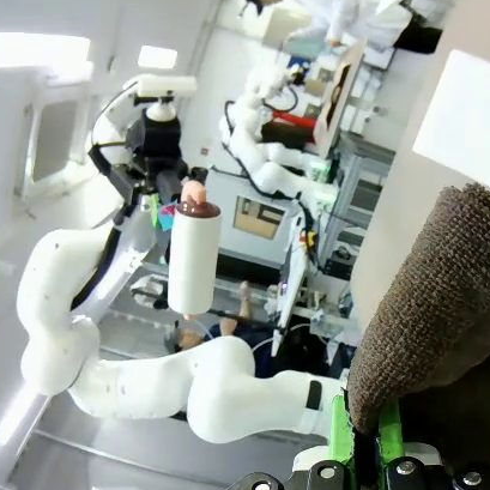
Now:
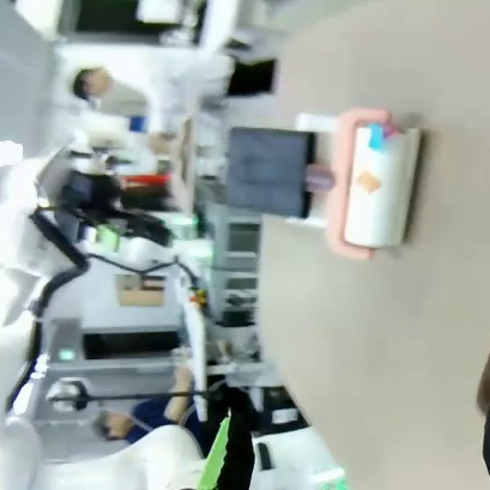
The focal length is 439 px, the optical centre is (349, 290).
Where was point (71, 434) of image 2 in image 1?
[142, 332]
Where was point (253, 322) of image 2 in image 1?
[350, 276]
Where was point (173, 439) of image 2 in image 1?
[231, 349]
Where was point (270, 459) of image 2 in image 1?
[320, 400]
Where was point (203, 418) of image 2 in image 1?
[274, 353]
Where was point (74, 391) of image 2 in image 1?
[160, 290]
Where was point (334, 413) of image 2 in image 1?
hidden
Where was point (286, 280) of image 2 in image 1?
[396, 227]
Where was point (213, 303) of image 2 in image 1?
[321, 248]
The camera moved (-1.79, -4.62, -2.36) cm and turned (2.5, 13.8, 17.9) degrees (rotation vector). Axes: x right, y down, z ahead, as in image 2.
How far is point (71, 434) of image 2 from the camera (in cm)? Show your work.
In image 1: (142, 332)
Lens distortion: too large to triangulate
Estimated depth ≈ 345.7 cm
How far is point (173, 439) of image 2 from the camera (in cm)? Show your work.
In image 1: (231, 349)
Lens distortion: too large to triangulate
Estimated depth ≈ 76.0 cm
